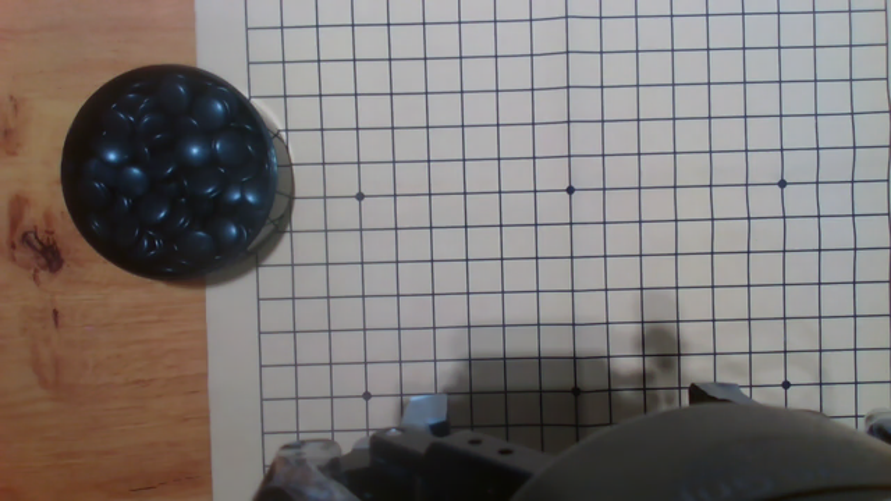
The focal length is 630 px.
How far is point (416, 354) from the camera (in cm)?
42.7
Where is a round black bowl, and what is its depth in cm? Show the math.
Position in the image: (171, 164)
Endpoints: (61, 171), (277, 171)
Size in pixels = 277 - 61 = 216 px
Real size ≈ 13.0 cm
Distance = focal length · real size / size in pixels = 630 · 13.0 / 216 = 37.9 cm
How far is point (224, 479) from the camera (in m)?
0.431
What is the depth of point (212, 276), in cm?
42.7
